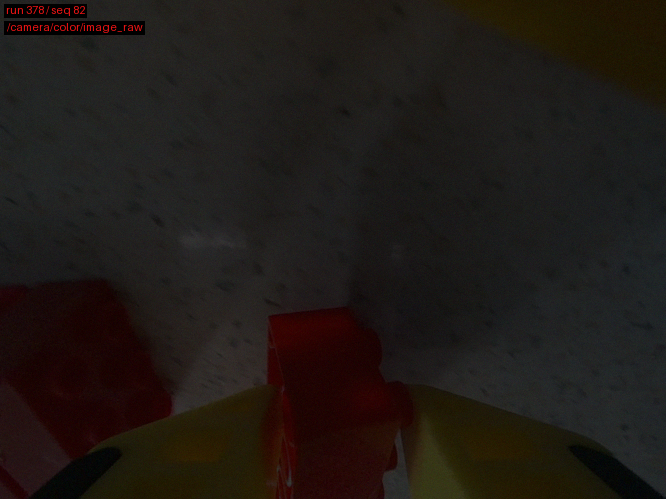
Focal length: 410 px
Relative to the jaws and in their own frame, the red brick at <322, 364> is four millimetres left, thirteen millimetres up and one millimetre back.
